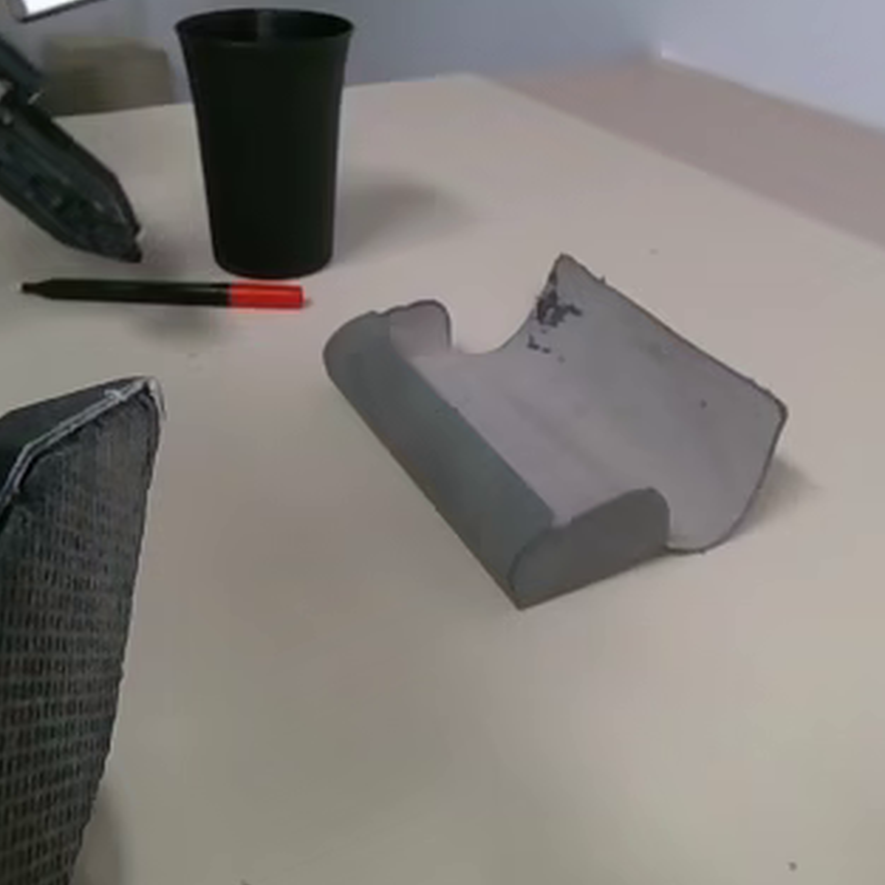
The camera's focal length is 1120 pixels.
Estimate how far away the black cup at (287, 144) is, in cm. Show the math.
Actual size ≈ 6.4 cm
Edges: (202, 144), (337, 144)
Size in the image = 337 − 202 = 135 px
Distance from the camera = focal length × actual size ÷ size in the image = 1120 × 6.4 ÷ 135 = 53.1 cm
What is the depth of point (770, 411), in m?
0.362
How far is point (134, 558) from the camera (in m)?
0.095
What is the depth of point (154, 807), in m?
0.268
